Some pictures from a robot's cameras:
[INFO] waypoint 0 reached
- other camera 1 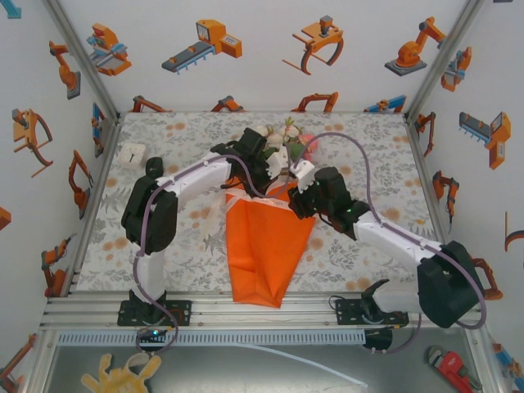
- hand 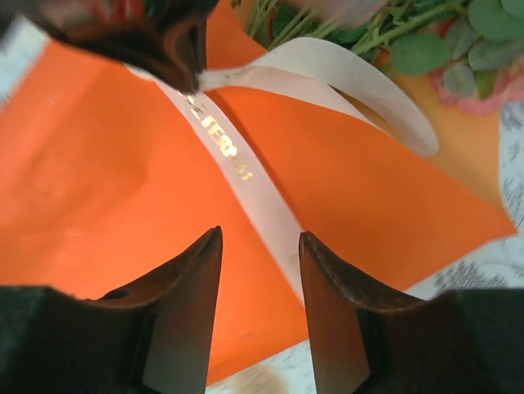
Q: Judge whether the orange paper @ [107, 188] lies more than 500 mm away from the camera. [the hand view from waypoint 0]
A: No.
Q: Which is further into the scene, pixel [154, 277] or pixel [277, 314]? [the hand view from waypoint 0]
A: Pixel [277, 314].
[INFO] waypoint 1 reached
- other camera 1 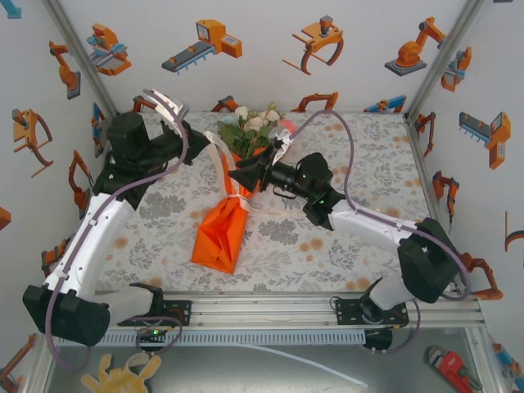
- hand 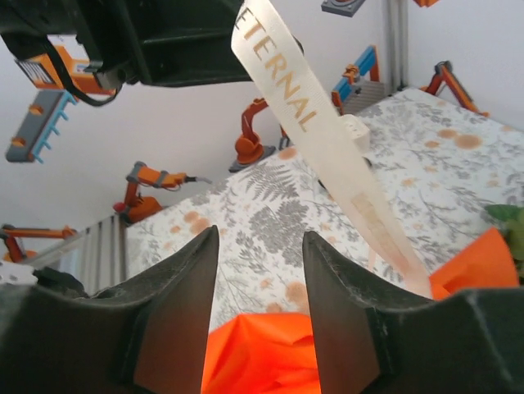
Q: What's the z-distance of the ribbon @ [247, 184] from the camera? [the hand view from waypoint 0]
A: 215 mm.
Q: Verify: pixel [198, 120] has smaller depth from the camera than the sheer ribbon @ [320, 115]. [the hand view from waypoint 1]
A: No.
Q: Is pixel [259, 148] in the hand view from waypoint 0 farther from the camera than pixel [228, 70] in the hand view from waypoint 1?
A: Yes.
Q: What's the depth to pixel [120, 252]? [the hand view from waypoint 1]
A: 624 mm.
